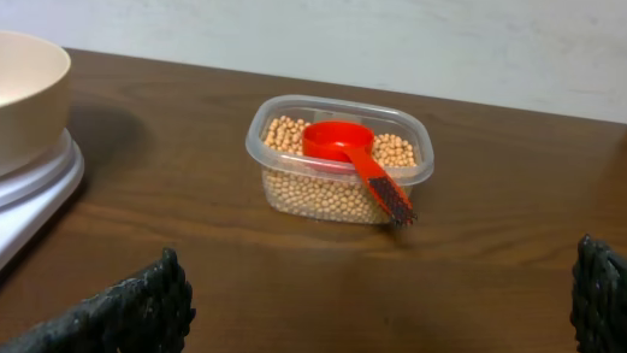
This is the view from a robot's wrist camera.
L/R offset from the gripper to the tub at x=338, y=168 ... 1.0 inches left
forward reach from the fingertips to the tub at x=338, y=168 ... 7.7 inches
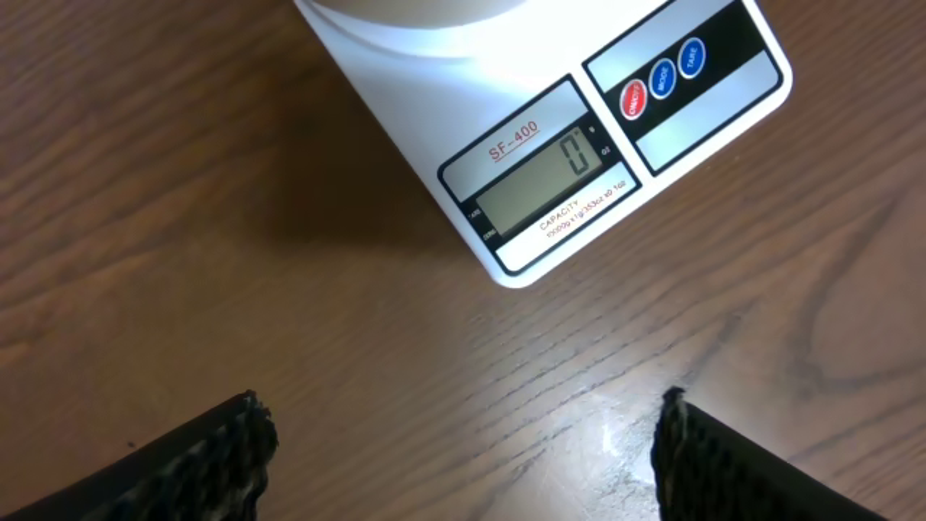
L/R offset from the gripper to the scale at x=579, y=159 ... 1.9 inches right
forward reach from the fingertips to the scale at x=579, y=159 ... 4.8 inches
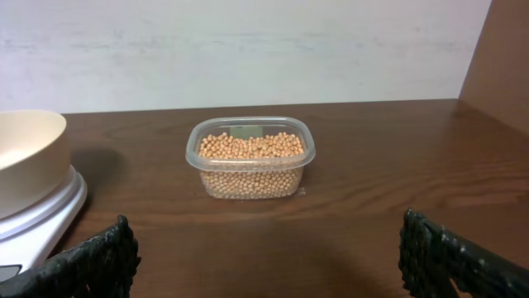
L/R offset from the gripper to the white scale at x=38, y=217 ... 9.4 inches left
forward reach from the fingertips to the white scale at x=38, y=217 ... 6.0 inches
